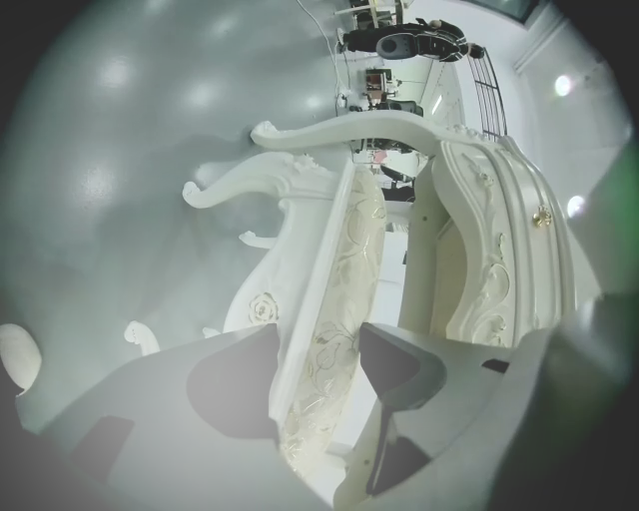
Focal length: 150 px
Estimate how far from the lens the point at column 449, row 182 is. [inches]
6.5 inches or so.
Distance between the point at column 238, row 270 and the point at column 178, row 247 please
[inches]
About 8.4 inches, straight-line.
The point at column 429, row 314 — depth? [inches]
Close to 13.7 inches.
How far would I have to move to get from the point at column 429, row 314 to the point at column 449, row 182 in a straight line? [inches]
13.9 inches
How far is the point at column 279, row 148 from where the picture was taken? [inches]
Around 16.6 inches.
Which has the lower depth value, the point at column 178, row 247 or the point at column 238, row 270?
The point at column 178, row 247, it seems.
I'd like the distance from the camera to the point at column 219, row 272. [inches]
16.5 inches from the camera.
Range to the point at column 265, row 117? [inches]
17.8 inches from the camera.
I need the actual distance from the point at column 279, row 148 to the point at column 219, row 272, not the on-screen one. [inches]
My estimate is 17.2 inches.
